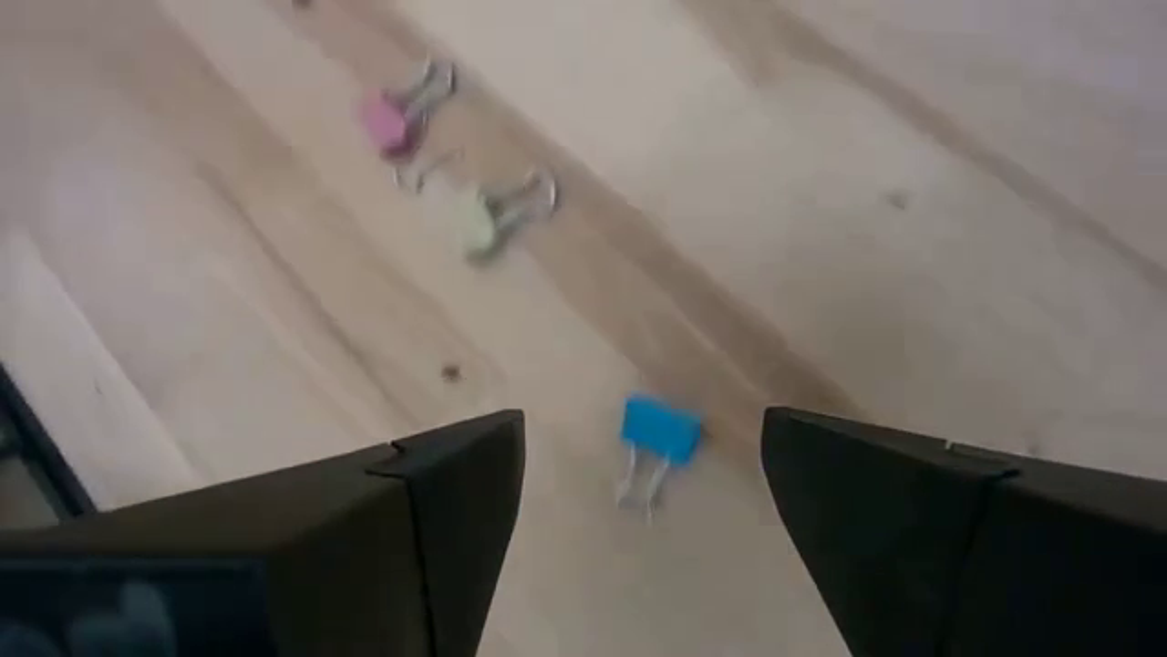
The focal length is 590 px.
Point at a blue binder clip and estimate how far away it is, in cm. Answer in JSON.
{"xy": [662, 427], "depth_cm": 12.1}
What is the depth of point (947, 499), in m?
0.062
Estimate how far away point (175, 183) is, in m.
0.169
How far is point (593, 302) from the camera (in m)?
0.126
